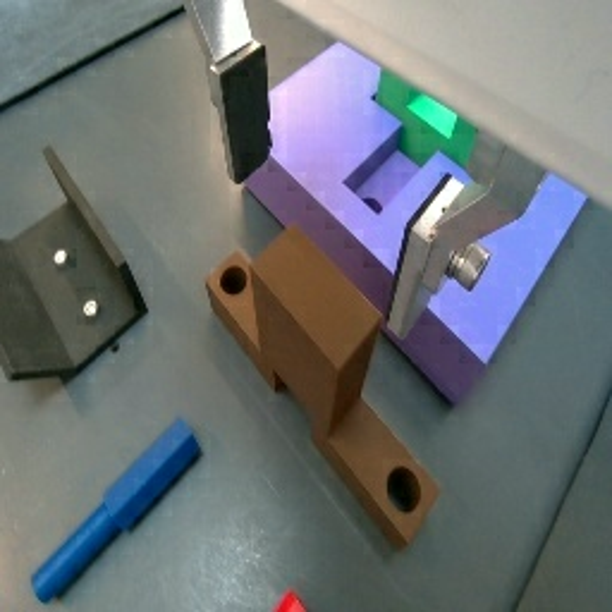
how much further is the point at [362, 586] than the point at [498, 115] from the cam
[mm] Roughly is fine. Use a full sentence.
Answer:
How much farther the point at [362, 586] is than the point at [498, 115] from the camera: 148 mm.
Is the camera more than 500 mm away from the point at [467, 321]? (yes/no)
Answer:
No.
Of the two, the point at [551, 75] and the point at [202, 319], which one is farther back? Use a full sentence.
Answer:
Given the point at [551, 75] and the point at [202, 319], the farther one from the lens is the point at [202, 319].
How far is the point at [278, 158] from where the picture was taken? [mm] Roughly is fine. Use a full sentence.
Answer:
In camera coordinates, the point at [278, 158] has a depth of 280 mm.
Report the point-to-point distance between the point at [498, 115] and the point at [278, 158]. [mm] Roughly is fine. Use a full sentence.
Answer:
distance from the point at [498, 115] to the point at [278, 158] is roughly 228 mm
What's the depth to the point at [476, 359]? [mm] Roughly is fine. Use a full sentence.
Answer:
Along the camera's viewing axis, the point at [476, 359] is 216 mm out.
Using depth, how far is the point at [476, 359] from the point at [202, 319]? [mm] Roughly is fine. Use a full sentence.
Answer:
The distance from the point at [476, 359] to the point at [202, 319] is 191 mm.
